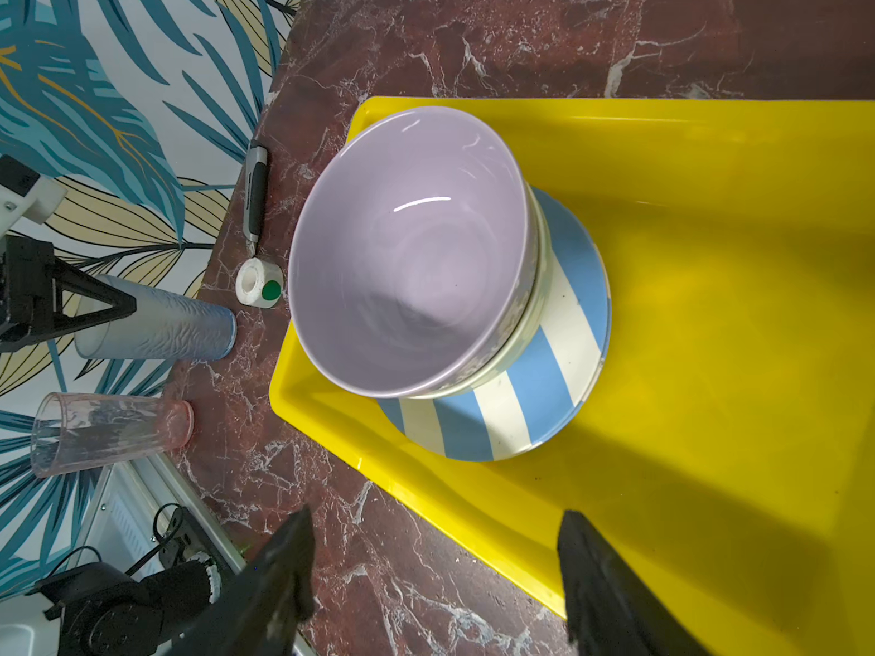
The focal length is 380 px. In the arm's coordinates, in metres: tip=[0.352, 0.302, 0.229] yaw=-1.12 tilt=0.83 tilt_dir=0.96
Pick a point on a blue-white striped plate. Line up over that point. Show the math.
Blue-white striped plate: pixel (495, 422)
Where the gripper would land: (565, 450)
Offset right in the picture ~ -0.040 m
Offset up in the picture ~ 0.019 m
Picture right, in the arm's axes = (cos(yaw), sin(yaw)) = (cos(-1.12), sin(-1.12)) = (0.436, -0.900)
Picture up, in the arm's axes = (-sin(yaw), cos(yaw)) = (0.900, 0.436)
Move = offset right * picture right + offset up * picture up = -0.040 * (0.436, -0.900) + 0.019 * (0.900, 0.436) = (0.000, 0.044) m
New position = tip + move = (0.352, 0.302) + (0.000, 0.044) = (0.352, 0.346) m
Distance to move = sqrt(0.000**2 + 0.044**2) = 0.044 m
Already lined up (within 0.02 m)? 0.044 >= 0.02, so no
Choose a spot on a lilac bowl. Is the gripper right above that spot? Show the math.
Lilac bowl: pixel (414, 255)
Where the gripper would land: (565, 450)
Offset right in the picture ~ -0.078 m
Offset up in the picture ~ 0.128 m
Picture right, in the arm's axes = (cos(yaw), sin(yaw)) = (cos(-1.12), sin(-1.12)) = (0.436, -0.900)
Picture up, in the arm's axes = (-sin(yaw), cos(yaw)) = (0.900, 0.436)
Move = offset right * picture right + offset up * picture up = -0.078 * (0.436, -0.900) + 0.128 * (0.900, 0.436) = (0.081, 0.126) m
New position = tip + move = (0.352, 0.302) + (0.081, 0.126) = (0.433, 0.428) m
Distance to move = sqrt(0.081**2 + 0.126**2) = 0.150 m
Lined up (within 0.02 m)? 0.150 >= 0.02, so no
